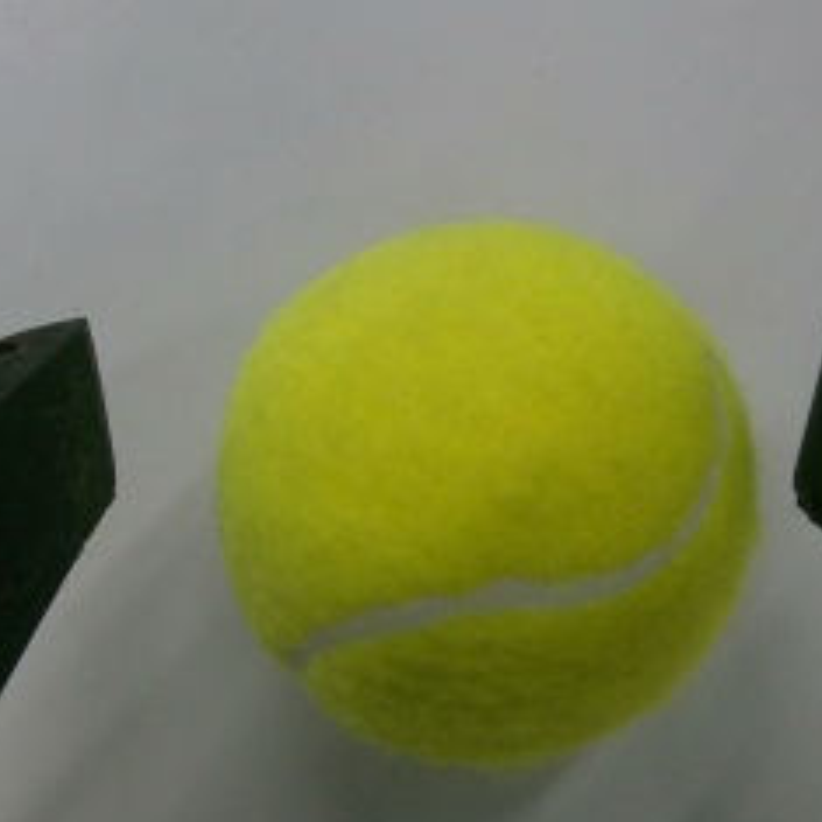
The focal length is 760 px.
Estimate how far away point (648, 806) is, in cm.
12.0
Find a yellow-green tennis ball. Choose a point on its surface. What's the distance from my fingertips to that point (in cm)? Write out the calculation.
Where the fingertips would meet: pixel (438, 387), depth: about 10.8 cm
Yellow-green tennis ball: pixel (491, 480), depth: about 6.8 cm
Forward = object depth - fingertip depth = 6.8 - 10.8 = -4.0 cm
Right of the fingertips: about 0.3 cm
Down from the fingertips: about 1.0 cm
Total distance = sqrt(forward^2 + right^2 + down^2) = sqrt((-4.0)^2 + 0.3^2 + 1.0^2) = 4.1 cm
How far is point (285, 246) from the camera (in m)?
0.143
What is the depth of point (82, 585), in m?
0.128
